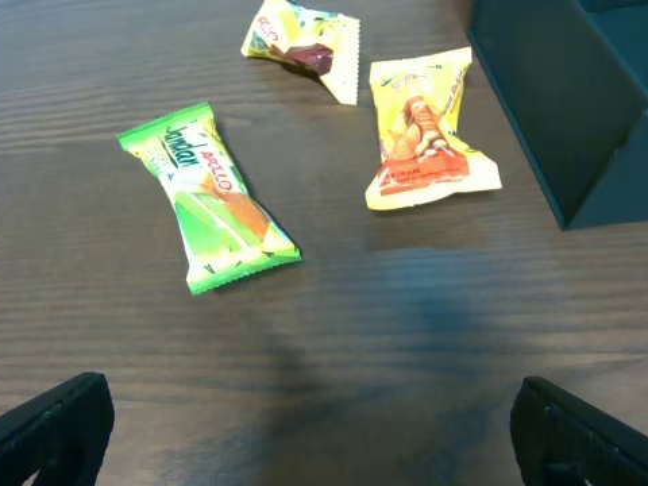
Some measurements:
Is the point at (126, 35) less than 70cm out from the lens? yes
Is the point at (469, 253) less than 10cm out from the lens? no
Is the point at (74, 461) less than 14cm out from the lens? yes
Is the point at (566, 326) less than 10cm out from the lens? no
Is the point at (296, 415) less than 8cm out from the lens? no
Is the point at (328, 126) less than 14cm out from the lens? no
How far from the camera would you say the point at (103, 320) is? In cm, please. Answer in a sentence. The camera sees the point at (103, 320) at a depth of 22.1cm.
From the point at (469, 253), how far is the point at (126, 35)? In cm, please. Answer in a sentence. As the crow flies, the point at (469, 253) to the point at (126, 35) is 34.0cm.
